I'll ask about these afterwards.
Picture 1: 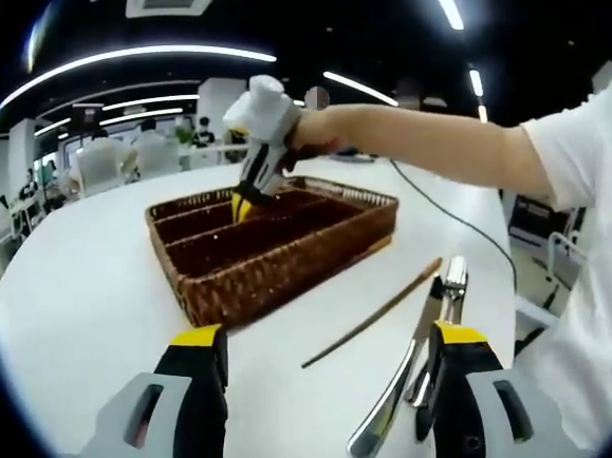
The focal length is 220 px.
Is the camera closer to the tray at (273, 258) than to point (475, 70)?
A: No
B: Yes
B: Yes
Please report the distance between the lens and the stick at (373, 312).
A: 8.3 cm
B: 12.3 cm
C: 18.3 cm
C: 18.3 cm
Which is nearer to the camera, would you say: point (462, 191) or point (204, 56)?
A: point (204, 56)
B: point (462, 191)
B: point (462, 191)
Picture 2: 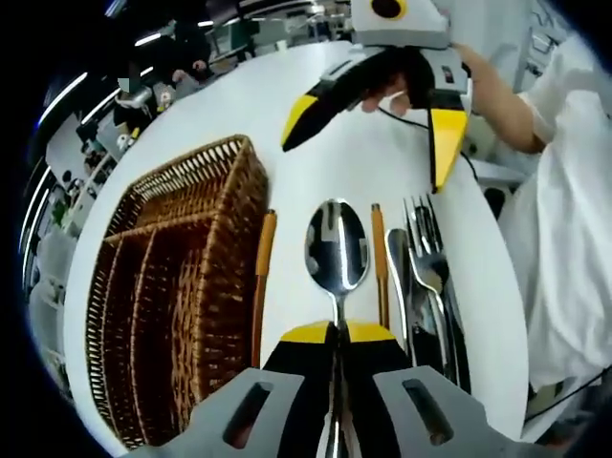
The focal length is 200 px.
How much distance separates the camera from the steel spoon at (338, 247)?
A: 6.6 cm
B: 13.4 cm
B: 13.4 cm
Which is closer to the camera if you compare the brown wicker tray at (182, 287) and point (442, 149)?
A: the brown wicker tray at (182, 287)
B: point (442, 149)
B: point (442, 149)
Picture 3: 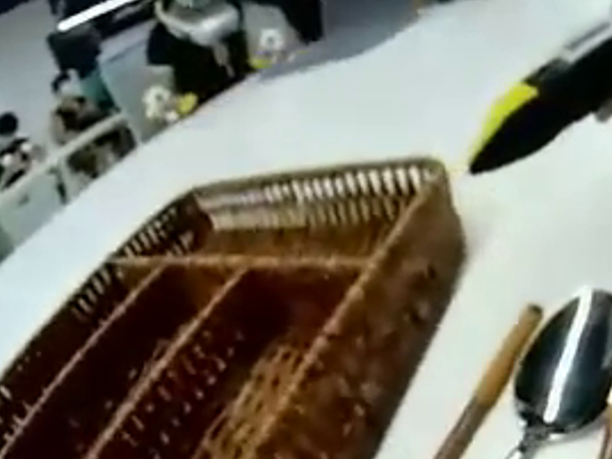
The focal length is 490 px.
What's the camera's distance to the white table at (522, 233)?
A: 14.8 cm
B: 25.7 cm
B: 25.7 cm
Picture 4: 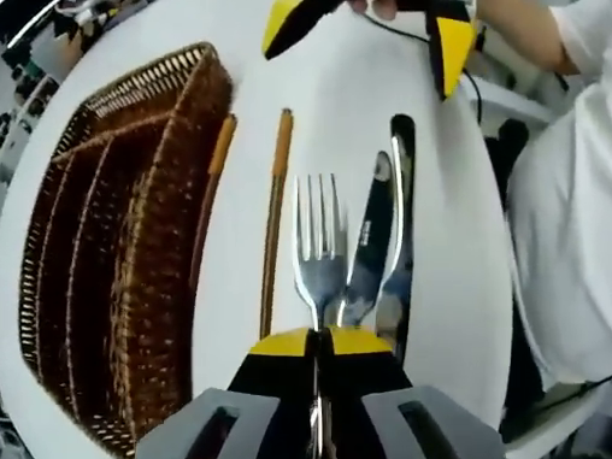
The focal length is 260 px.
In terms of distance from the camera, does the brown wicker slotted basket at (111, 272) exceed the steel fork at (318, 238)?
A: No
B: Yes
B: Yes
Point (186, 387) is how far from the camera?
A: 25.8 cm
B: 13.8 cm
B: 13.8 cm
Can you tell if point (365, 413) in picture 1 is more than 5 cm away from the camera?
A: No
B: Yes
B: Yes
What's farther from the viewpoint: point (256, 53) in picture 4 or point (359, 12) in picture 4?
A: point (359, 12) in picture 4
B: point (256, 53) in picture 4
B: point (256, 53) in picture 4
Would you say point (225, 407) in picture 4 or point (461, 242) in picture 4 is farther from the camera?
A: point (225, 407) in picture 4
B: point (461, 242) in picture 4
B: point (461, 242) in picture 4
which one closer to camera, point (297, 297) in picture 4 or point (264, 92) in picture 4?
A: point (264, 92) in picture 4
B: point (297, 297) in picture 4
B: point (297, 297) in picture 4
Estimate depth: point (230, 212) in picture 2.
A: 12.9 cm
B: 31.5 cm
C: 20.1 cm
A: 12.9 cm
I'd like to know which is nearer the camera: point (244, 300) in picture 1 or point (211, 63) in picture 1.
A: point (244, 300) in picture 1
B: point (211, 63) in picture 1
A: point (244, 300) in picture 1
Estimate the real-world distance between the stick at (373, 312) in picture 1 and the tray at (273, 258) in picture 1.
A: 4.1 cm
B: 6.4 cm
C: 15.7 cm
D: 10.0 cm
D: 10.0 cm
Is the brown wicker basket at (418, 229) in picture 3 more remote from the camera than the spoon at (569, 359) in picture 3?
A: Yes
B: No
A: Yes
